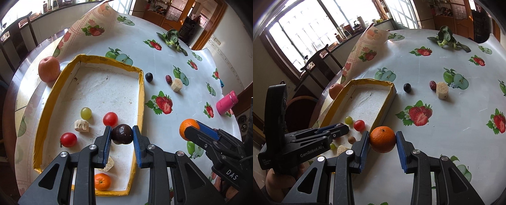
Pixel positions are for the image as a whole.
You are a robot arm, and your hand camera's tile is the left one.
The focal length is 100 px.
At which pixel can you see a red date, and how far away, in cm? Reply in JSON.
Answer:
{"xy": [168, 78], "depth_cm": 28.9}

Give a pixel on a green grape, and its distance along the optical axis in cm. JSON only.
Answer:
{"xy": [85, 113], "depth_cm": 18.6}

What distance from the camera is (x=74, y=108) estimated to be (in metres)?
0.204

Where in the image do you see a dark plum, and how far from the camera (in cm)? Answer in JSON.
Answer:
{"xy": [122, 134], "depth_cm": 10.7}

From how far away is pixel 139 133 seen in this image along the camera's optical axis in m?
0.101

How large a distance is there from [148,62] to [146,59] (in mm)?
13

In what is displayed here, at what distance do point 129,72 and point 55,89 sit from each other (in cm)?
19.3

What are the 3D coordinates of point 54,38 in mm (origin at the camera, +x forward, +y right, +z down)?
(375, -397, -384)

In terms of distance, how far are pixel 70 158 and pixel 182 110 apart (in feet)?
1.003

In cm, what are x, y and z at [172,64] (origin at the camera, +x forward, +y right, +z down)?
(33.4, 20.6, -15.8)

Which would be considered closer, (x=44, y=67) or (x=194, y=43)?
(x=44, y=67)

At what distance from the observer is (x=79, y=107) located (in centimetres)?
20.7

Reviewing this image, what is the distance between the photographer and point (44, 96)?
0.664 feet

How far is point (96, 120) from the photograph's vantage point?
203 mm

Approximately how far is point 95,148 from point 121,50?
0.316m

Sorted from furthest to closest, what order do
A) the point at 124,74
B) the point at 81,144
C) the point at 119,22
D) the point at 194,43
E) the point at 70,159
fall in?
the point at 194,43
the point at 119,22
the point at 124,74
the point at 81,144
the point at 70,159

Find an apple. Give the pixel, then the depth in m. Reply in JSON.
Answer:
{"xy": [49, 69], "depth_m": 0.186}

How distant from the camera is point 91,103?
0.217 meters

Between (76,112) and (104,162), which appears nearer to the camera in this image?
(104,162)

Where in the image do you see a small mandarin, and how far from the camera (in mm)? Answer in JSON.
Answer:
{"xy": [102, 181], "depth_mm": 125}

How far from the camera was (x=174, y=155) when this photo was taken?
0.067m

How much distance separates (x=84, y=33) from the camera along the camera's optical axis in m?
0.280

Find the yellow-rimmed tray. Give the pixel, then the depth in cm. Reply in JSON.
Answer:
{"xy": [141, 88], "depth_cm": 22.5}
